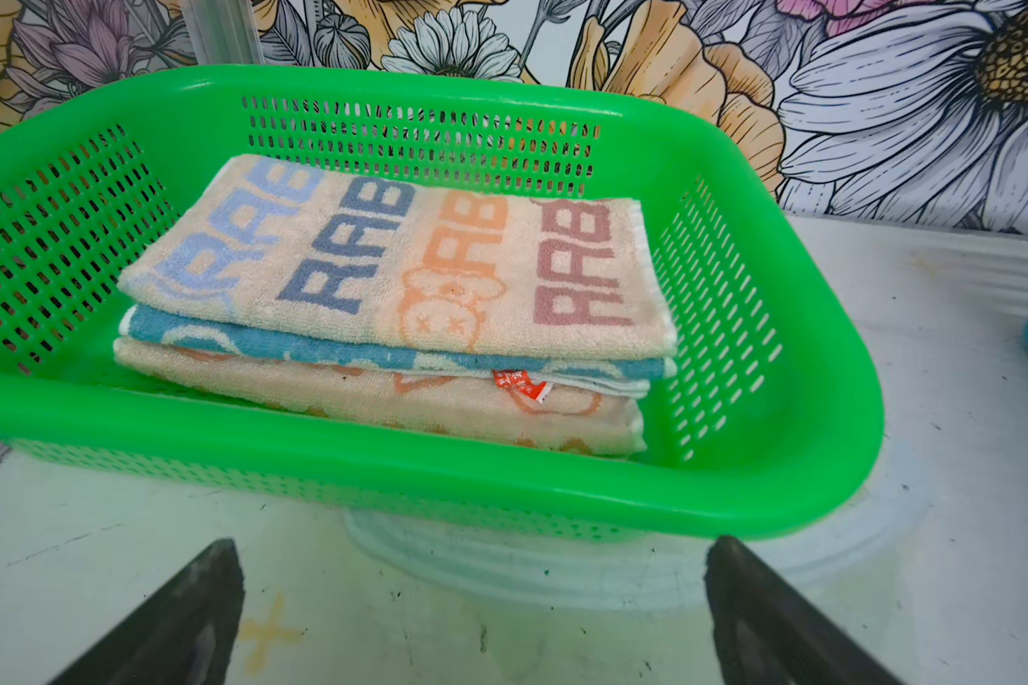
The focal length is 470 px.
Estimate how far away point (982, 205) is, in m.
0.408
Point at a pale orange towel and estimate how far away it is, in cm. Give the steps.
Position in the image: (403, 407)
Edges: (124, 366), (642, 428)
Span in pixels = √((642 - 124)² + (428 - 366)²) = 522 px
Physical span ≈ 24.6 cm
Depth = focal length · physical span / span in pixels = 470 · 24.6 / 522 = 22.1 cm
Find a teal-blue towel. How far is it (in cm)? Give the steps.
Position in the image: (330, 348)
Edges: (120, 323), (661, 378)
Span in pixels = √((661 - 120)² + (378 - 323)²) = 544 px
Physical span ≈ 25.2 cm
Depth = focal length · physical span / span in pixels = 470 · 25.2 / 544 = 21.8 cm
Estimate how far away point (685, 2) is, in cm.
35.4
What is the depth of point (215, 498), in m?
0.208
